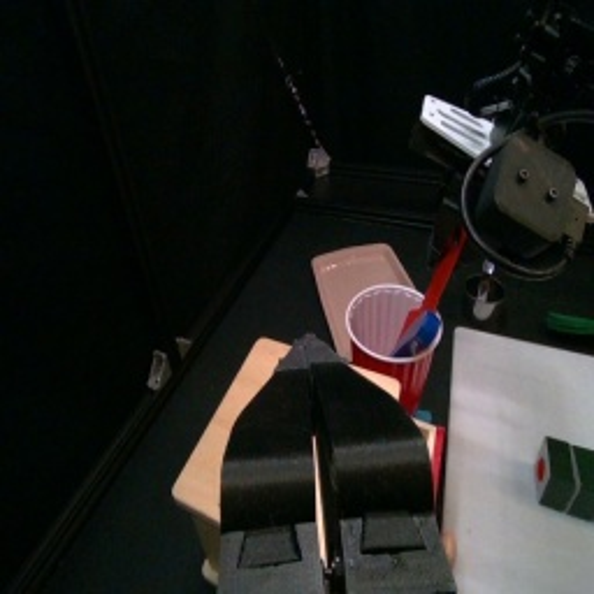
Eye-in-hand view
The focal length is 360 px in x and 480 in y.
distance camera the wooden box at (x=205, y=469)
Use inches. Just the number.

10.1

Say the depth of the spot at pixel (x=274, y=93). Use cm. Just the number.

60.8

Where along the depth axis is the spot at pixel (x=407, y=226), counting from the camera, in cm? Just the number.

64.5

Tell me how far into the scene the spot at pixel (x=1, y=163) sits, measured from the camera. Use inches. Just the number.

10.3

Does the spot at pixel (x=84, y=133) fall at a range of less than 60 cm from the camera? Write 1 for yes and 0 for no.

1

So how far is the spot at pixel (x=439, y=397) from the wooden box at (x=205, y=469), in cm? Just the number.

26.2

